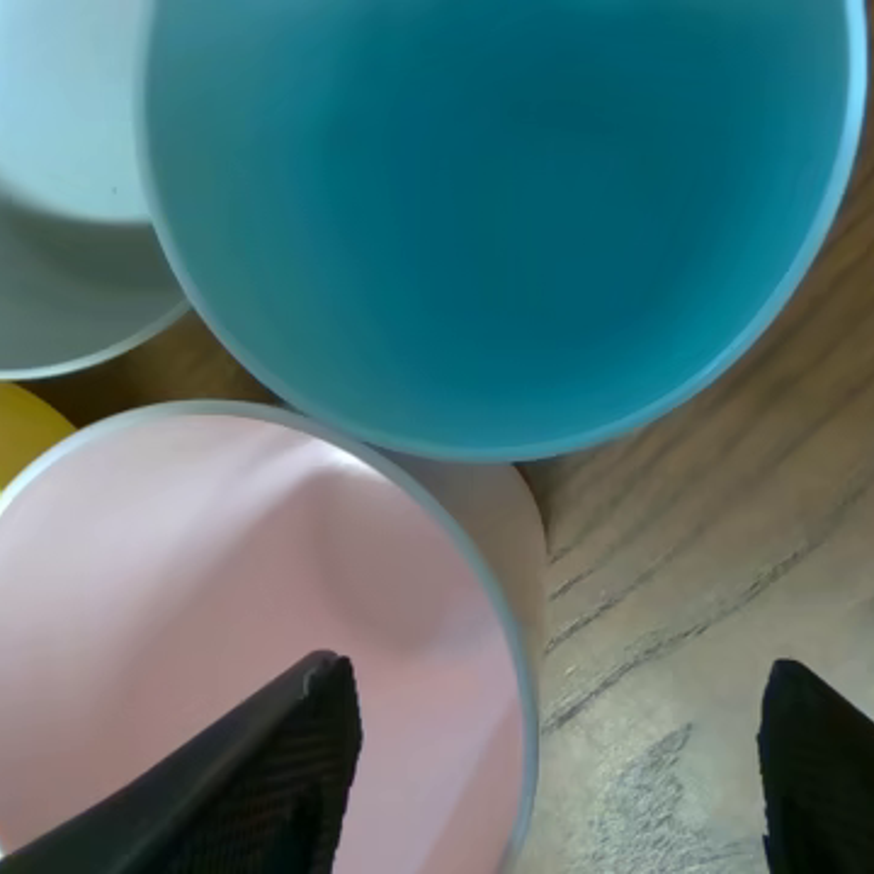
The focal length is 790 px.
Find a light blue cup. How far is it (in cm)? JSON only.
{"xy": [498, 193], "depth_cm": 16.1}
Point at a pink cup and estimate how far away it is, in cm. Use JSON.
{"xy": [219, 542], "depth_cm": 14.2}
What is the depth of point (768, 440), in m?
0.162
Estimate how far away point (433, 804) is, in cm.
11.9
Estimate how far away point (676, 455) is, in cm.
16.5
